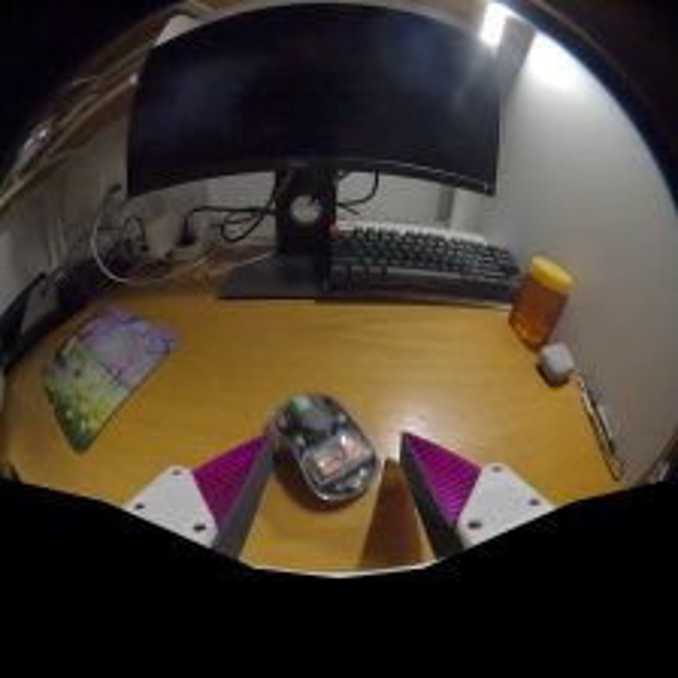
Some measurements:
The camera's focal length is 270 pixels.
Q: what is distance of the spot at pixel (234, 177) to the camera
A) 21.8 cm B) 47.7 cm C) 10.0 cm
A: B) 47.7 cm
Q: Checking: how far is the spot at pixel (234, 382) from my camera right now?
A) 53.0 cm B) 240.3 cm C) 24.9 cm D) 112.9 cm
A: C) 24.9 cm
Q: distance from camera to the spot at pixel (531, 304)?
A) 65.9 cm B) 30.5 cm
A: B) 30.5 cm
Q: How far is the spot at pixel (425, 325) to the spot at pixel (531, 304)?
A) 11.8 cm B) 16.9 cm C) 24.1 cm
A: B) 16.9 cm
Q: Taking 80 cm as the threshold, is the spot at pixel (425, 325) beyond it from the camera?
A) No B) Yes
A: A) No
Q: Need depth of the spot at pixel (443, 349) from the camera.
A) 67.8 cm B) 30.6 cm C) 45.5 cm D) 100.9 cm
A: B) 30.6 cm
